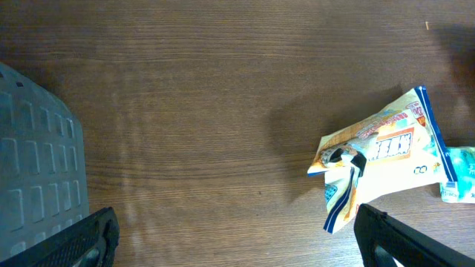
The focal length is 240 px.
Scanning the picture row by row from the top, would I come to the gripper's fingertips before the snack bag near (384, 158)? no
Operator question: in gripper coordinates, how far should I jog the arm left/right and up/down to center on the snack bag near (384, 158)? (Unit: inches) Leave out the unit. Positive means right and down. (+7.2, +3.4)
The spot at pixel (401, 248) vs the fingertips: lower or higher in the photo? lower
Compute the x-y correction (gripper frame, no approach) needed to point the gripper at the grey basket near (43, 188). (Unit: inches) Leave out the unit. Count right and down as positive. (-6.9, +2.6)
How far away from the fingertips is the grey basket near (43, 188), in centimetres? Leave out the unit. 21.1
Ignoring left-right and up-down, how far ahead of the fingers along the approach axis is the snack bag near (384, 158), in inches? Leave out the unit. 7.3
